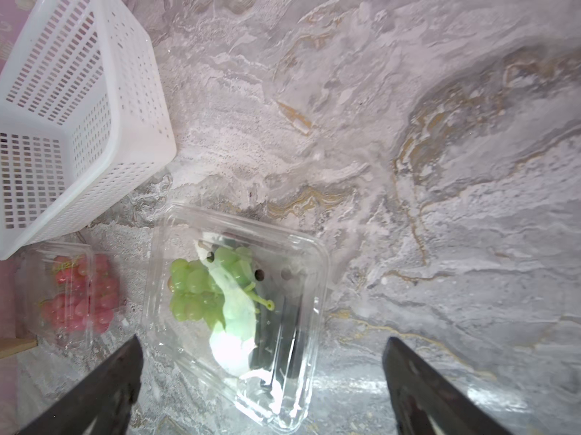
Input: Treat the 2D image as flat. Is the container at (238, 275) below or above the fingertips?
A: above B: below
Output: A
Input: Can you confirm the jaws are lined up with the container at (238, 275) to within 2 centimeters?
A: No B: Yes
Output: A
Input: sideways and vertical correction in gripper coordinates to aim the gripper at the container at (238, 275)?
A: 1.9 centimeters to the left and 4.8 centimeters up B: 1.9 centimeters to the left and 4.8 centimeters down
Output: B
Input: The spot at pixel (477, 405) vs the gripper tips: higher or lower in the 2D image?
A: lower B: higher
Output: A
